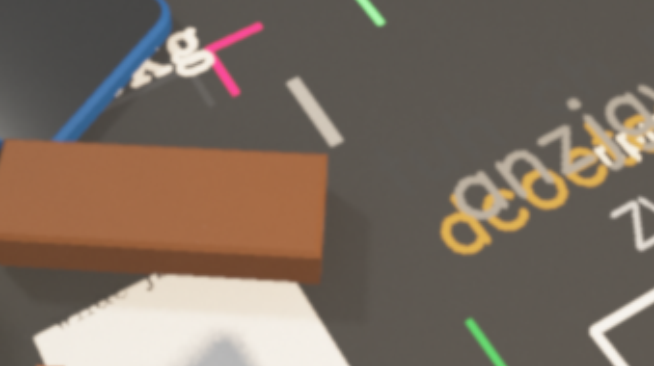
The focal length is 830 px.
Input: Report the point-to-point distance between the block at (157, 210) and pixel (429, 45). (Unit: meters) Digits only.
Output: 0.105
Input: Depth of the block at (157, 210) from the viewer in meters? Digits only.
Output: 0.211
Input: Tell me the distance from the camera to pixel (446, 326). (Unit: meters) Digits only.
Output: 0.218
Input: what depth is pixel (155, 270) at
(Unit: meters) Digits only.
Output: 0.220
Input: Is pixel (429, 45) more in the foreground than pixel (290, 191)?
Output: nope
